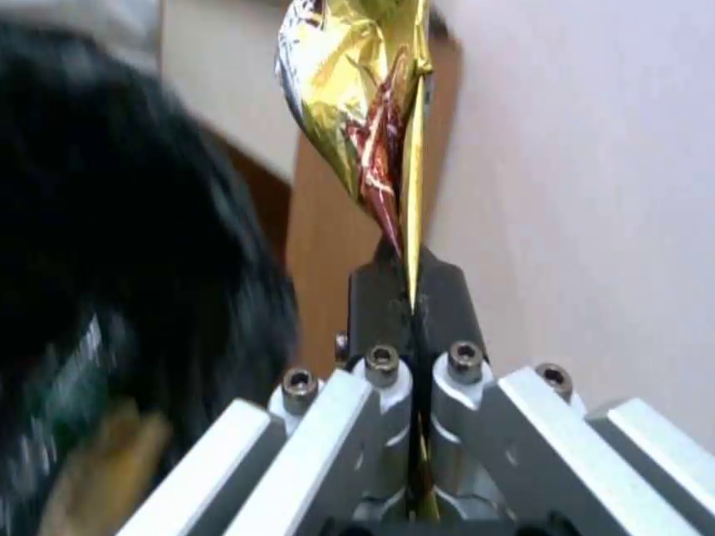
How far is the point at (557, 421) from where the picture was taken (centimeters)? 7.3 cm.
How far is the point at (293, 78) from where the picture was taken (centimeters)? 13.6 cm.
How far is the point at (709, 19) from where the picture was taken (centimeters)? 46.5 cm.
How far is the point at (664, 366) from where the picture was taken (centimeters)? 53.4 cm.
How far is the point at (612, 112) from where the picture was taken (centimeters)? 53.8 cm.
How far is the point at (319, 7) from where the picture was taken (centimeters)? 13.6 cm.
